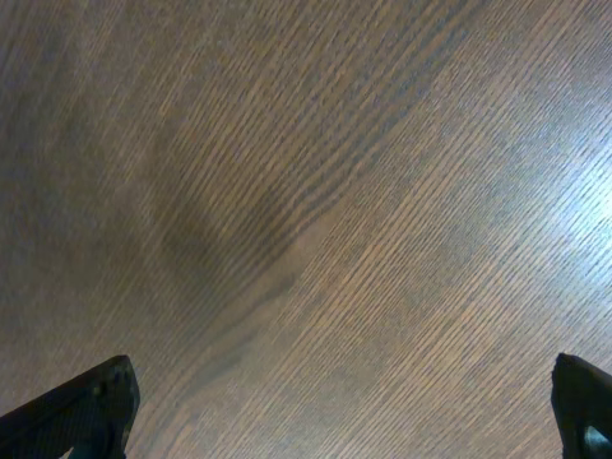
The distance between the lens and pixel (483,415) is 20.7 centimeters.
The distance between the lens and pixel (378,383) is 21.2 centimeters.
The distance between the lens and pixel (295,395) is 22.1 centimeters.
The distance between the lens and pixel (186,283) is 21.7 centimeters.
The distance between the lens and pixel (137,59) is 19.6 centimeters.
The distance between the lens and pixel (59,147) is 21.2 centimeters.
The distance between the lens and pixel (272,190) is 19.9 centimeters.
